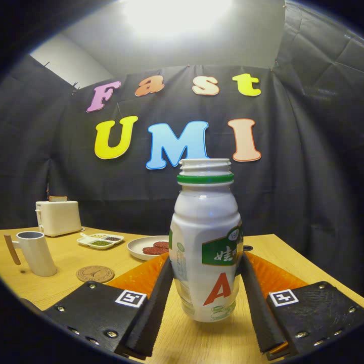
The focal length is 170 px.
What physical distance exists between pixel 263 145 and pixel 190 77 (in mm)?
815

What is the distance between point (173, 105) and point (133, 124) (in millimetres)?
301

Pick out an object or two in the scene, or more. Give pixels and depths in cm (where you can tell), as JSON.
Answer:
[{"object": "divided dish", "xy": [100, 241], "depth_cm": 53.8}, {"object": "white cup", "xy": [36, 253]}, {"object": "plate", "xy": [146, 247], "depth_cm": 47.0}, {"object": "round cork coaster", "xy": [95, 273], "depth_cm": 27.7}, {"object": "white toaster", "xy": [59, 217]}, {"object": "bottle", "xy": [205, 242], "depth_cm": 9.5}]

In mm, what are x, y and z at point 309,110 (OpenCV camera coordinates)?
(672, -469, 627)

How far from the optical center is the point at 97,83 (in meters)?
1.255

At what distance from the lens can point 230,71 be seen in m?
0.981

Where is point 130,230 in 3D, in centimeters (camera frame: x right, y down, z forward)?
(-32.6, 33.0, 94.4)

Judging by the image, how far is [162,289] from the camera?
87 mm

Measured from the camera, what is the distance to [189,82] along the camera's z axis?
1.011 meters

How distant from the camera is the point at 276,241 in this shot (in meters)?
0.482

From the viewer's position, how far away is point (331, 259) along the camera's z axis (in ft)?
1.416

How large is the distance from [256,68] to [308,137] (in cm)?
88.2

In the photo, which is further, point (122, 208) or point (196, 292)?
point (122, 208)

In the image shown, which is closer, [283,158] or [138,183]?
[283,158]

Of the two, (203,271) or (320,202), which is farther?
(320,202)

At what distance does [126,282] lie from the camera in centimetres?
8.6

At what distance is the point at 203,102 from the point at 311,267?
111.3 centimetres

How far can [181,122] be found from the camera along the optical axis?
96.4 cm
